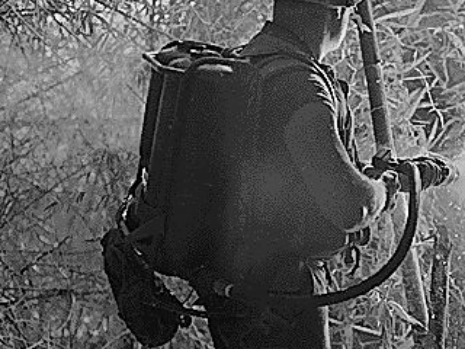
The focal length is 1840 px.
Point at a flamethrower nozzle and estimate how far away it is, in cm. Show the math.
Position in the image: (423, 165)
Endpoints: (372, 160), (457, 175)
Apparent size = √((457 − 372)² + (175 − 160)²) = 86 px
Real size ≈ 22.7 cm
Distance = focal length × real size / apparent size = 1840 × 22.7 / 86 = 485.7 cm
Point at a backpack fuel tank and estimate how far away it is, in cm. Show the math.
Position in the image: (186, 151)
Endpoints: (163, 271), (209, 47)
Apparent size = √((209 − 163)² + (271 − 47)²) = 229 px
Real size ≈ 58.1 cm
Distance = focal length × real size / apparent size = 1840 × 58.1 / 229 = 466.8 cm
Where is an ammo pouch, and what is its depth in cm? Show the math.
Position in the image: (140, 293)
Endpoints: (105, 234), (169, 341)
Apparent size = √((169 − 105)² + (341 − 234)²) = 125 px
Real size ≈ 33.1 cm
Distance = focal length × real size / apparent size = 1840 × 33.1 / 125 = 487.2 cm
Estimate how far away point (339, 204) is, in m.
4.635
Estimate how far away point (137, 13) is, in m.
6.430
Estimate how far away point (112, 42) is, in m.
6.481
